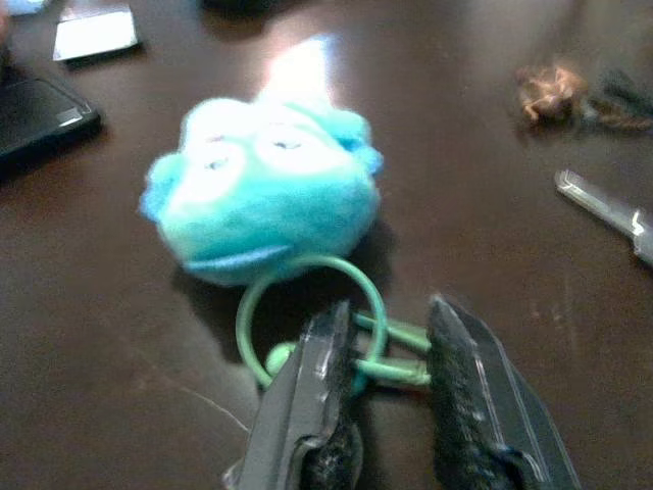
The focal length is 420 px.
the spot at pixel (414, 308) camera distance	5.4 in
relative depth the spot at pixel (136, 427) wrt the spot at pixel (560, 459)	2.1 in
the spot at pixel (130, 119) camera distance	9.6 in
the spot at pixel (185, 359) z-depth	5.1 in
measured depth of the spot at pixel (408, 321)	5.2 in
